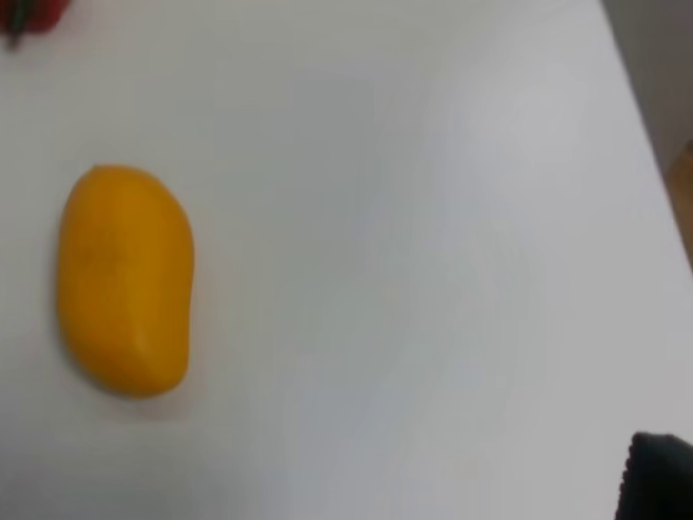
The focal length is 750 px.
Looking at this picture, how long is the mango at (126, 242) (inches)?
4.5 inches
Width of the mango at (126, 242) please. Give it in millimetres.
63 millimetres
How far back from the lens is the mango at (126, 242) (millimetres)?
353 millimetres
